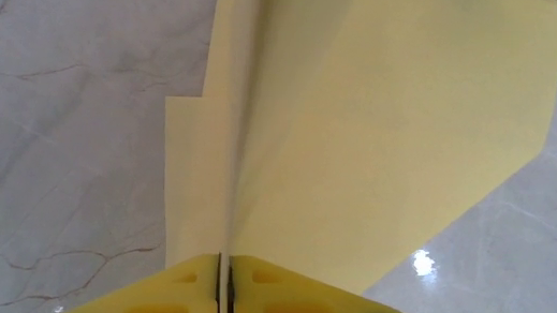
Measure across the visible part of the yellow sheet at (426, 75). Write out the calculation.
Physical size ≈ 9.7 cm
Edges: (211, 44), (553, 94)
Size in pixels = √((553 - 211)² + (94 - 44)²) = 346 px
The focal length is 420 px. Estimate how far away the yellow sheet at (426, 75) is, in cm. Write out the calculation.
Distance from the camera = focal length × physical size / size in pixels = 420 × 9.7 / 346 = 11.8 cm
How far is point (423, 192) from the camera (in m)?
0.12
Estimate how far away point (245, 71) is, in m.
0.11
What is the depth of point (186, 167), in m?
0.11
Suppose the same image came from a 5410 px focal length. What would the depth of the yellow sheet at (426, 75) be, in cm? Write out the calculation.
Distance from the camera = focal length × physical size / size in pixels = 5410 × 9.7 / 346 = 151.7 cm
